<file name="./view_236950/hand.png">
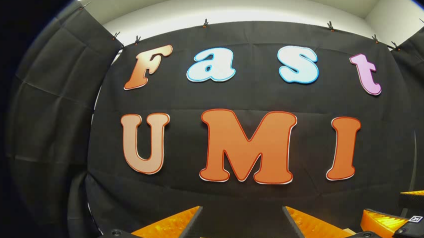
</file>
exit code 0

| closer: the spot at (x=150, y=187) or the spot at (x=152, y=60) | the spot at (x=150, y=187) |
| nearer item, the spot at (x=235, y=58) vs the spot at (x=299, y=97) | the spot at (x=299, y=97) |
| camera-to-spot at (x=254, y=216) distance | 541 mm |
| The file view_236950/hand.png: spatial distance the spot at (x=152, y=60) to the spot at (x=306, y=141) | 918 mm |
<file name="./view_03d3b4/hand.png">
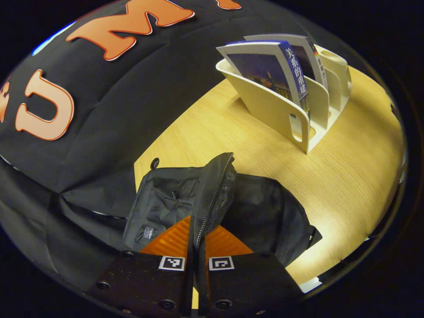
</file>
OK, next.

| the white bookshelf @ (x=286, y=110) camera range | 206 mm |
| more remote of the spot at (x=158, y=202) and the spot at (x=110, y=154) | the spot at (x=110, y=154) |
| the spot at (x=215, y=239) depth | 95 mm |
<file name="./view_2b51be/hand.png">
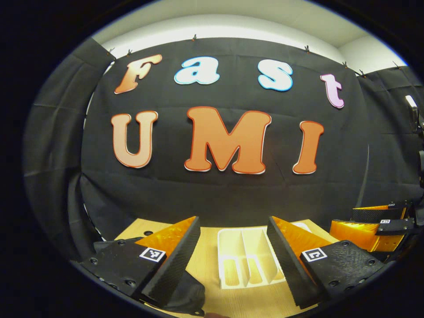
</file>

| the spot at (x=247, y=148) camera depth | 615 mm |
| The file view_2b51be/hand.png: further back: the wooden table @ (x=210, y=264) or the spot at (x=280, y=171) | the spot at (x=280, y=171) |
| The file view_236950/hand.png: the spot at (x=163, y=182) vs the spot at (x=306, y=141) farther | the spot at (x=163, y=182) |
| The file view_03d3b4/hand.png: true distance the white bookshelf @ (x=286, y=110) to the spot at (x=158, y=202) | 368 mm |
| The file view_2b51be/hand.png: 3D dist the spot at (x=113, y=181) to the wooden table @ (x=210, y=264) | 751 mm |
